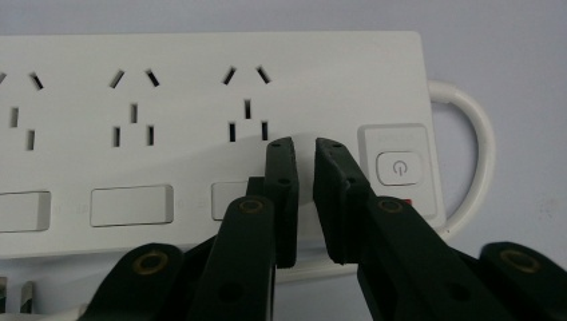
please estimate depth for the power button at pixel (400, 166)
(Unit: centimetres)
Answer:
11.4 centimetres
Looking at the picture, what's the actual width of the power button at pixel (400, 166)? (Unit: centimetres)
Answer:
1.8 centimetres
